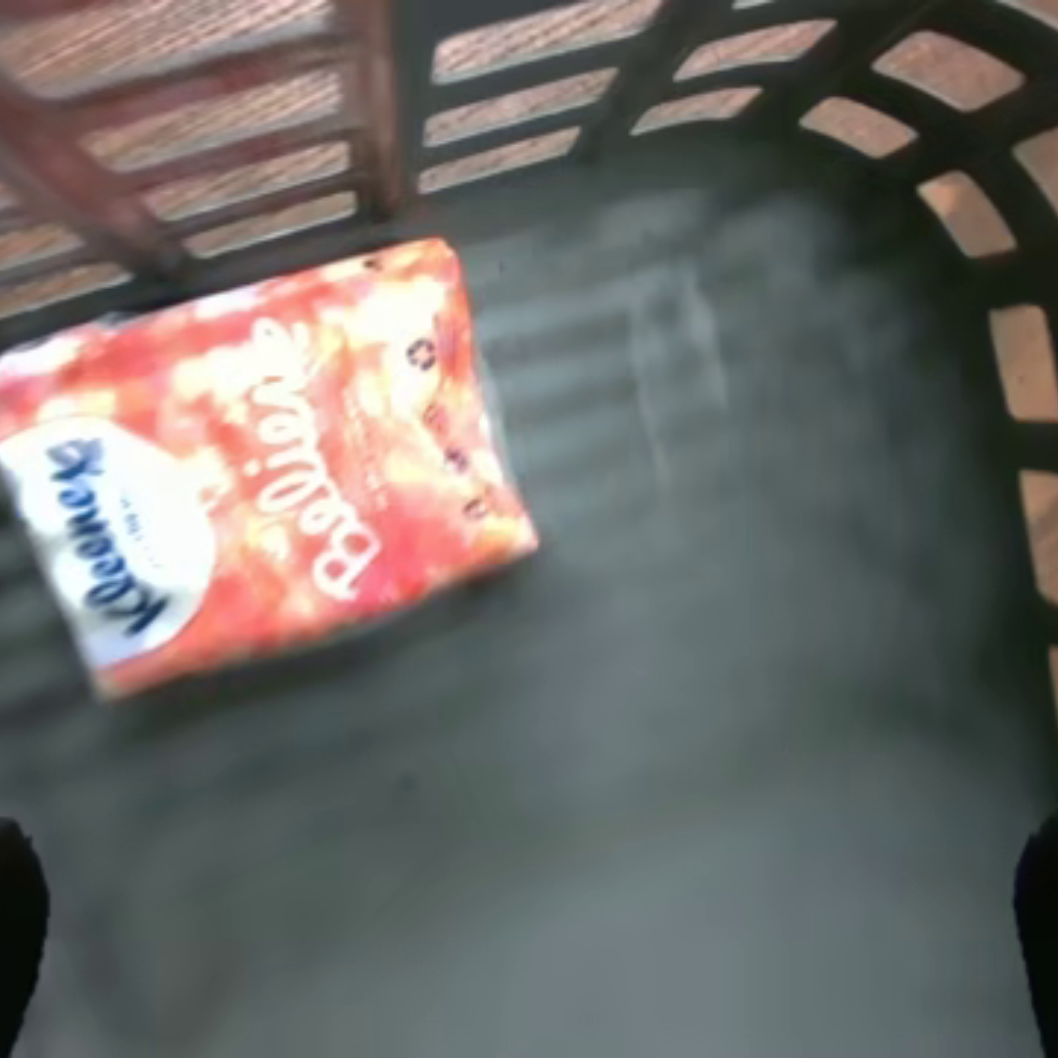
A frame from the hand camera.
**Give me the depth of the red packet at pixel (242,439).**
14.1 cm.

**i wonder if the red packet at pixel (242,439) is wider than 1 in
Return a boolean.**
True

